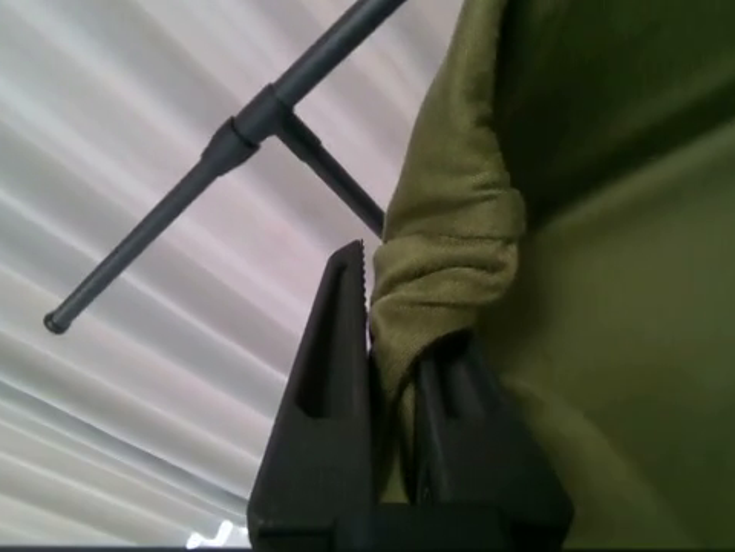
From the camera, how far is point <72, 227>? About 42.9 in.
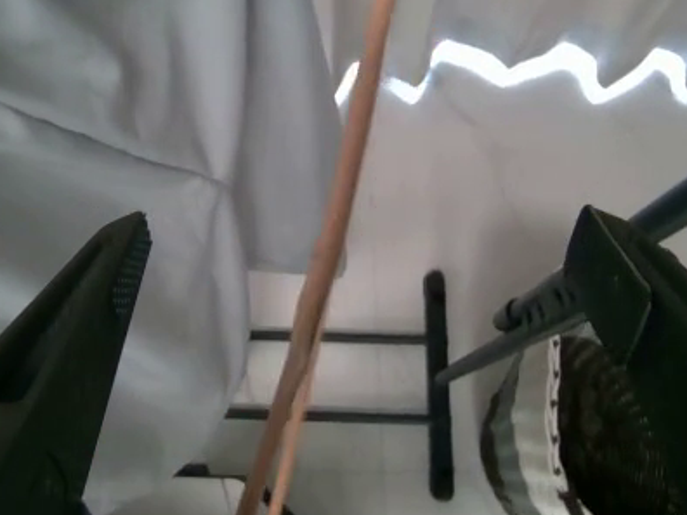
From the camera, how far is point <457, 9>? About 43.3 in.
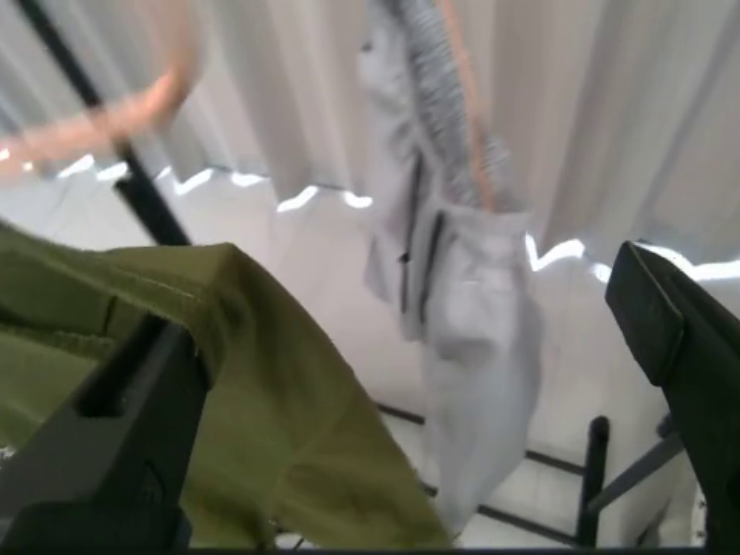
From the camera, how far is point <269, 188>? About 64.2 in.
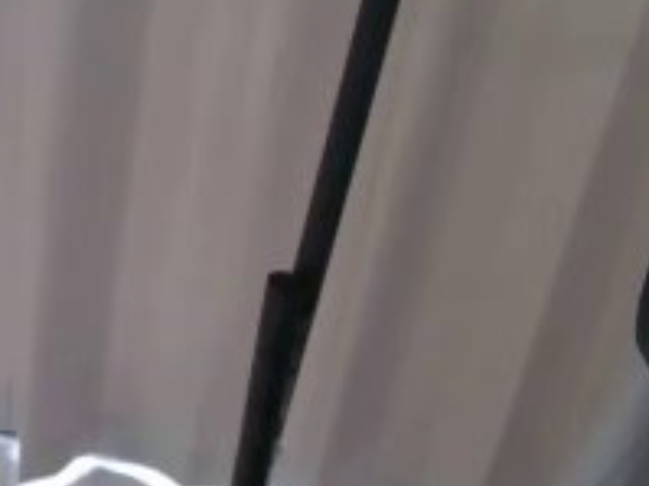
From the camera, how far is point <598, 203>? About 52.2 in.
